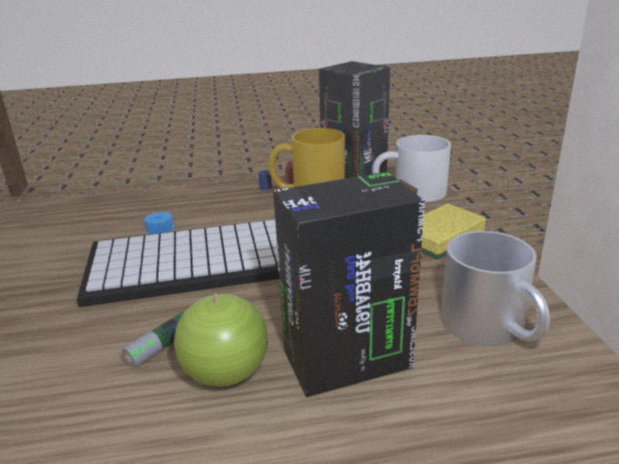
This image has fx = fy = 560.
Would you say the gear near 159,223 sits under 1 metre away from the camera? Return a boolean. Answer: true
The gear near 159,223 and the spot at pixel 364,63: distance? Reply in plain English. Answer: 0.364 metres
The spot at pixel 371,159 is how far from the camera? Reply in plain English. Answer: Roughly 0.808 metres.
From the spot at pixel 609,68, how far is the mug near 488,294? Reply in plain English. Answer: About 0.551 metres.
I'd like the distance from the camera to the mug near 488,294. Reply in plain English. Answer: Roughly 0.494 metres.
